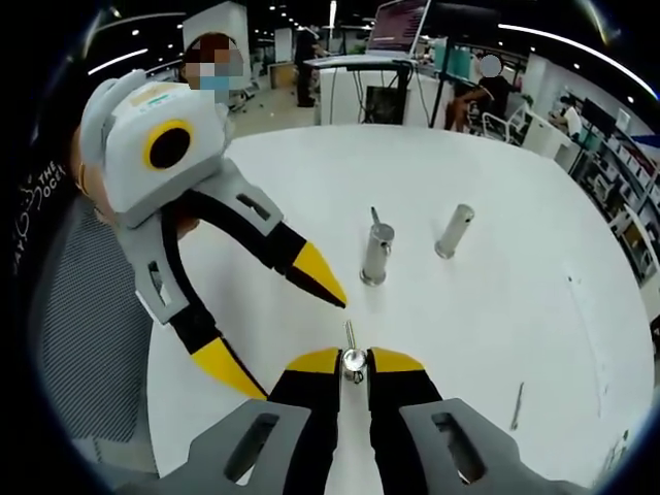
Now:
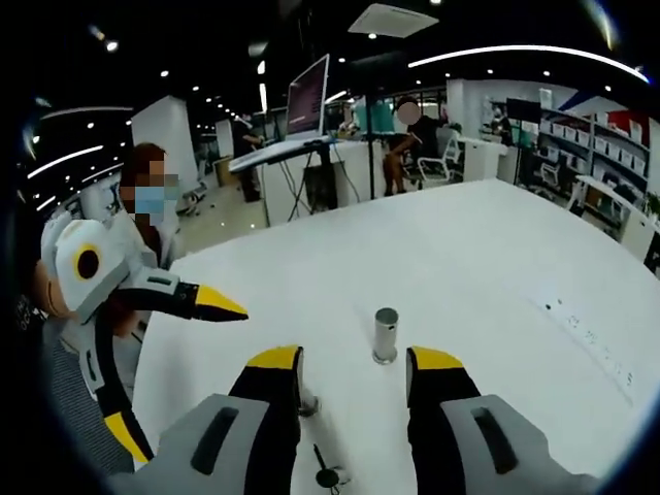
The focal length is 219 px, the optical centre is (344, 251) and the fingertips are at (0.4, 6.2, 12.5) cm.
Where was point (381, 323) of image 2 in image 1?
[462, 215]
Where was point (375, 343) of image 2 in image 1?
[443, 235]
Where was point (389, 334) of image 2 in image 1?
[461, 227]
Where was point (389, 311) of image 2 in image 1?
[468, 209]
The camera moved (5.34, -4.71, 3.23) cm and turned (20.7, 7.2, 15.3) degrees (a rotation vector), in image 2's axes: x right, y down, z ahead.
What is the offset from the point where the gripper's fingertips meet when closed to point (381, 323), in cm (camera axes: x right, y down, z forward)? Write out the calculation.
In image 1: (462, 215)
Lens distortion: too large to triangulate
Depth ≈ 16.9 cm
Right of the camera ≈ 3.0 cm
Down from the camera ≈ 5.8 cm
Offset = (right, down, depth) − fingertips = (3.0, 5.8, 16.9) − (0.4, 6.2, 12.5) = (2.6, -0.4, 4.4) cm
Between the fingers? no
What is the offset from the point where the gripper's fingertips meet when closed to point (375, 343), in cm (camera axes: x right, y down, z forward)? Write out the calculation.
In image 1: (443, 235)
Lens distortion: too large to triangulate
Depth ≈ 19.1 cm
Right of the camera ≈ 3.0 cm
Down from the camera ≈ 8.7 cm
Offset = (right, down, depth) − fingertips = (3.0, 8.7, 19.1) − (0.4, 6.2, 12.5) = (2.6, 2.5, 6.6) cm
Between the fingers? no
